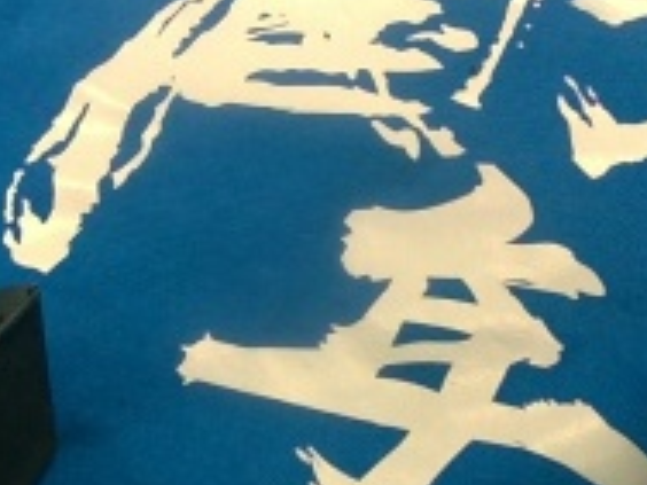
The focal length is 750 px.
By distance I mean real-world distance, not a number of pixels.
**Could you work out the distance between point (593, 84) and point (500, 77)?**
1.6 cm

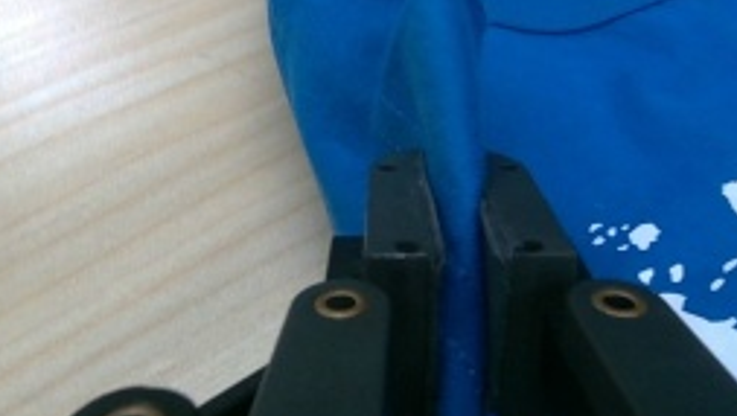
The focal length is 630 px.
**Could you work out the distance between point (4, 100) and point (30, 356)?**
7.3 cm

